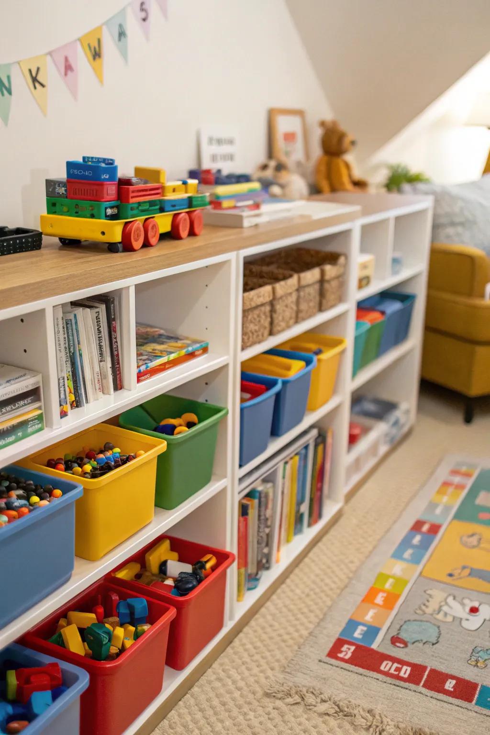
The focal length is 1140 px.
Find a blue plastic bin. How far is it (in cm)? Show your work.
Position in the image: (257, 417)
Endpoints: (245, 463), (266, 375)
Size in the image = √((266 − 245)² + (463 − 375)²) = 90 px
Actual size ≈ 17.8 cm
Distance = focal length × actual size ÷ size in the image = 1140 × 17.8 ÷ 90 = 225.5 cm
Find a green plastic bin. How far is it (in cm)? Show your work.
Position in the image: (181, 447)
Endpoints: (169, 395), (188, 497)
Size in the image = √((188 − 169)² + (497 − 395)²) = 104 px
Actual size ≈ 18.6 cm
Distance = focal length × actual size ÷ size in the image = 1140 × 18.6 ÷ 104 = 203.9 cm
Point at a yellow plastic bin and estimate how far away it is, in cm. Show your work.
Position in the image: (108, 491)
Endpoints: (103, 555), (107, 423)
Size in the image = √((107 − 103)² + (555 − 423)²) = 132 px
Actual size ≈ 21.8 cm
Distance = focal length × actual size ÷ size in the image = 1140 × 21.8 ÷ 132 = 188.3 cm
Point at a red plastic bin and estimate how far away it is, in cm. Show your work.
Position in the image: (192, 605)
Endpoints: (181, 539), (192, 659)
Size in the image = √((192 − 181)² + (659 − 539)²) = 121 px
Actual size ≈ 22.0 cm
Distance = focal length × actual size ÷ size in the image = 1140 × 22.0 ÷ 121 = 207.3 cm
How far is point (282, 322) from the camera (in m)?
2.325
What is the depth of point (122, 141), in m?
2.357
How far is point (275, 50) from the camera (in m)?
2.949
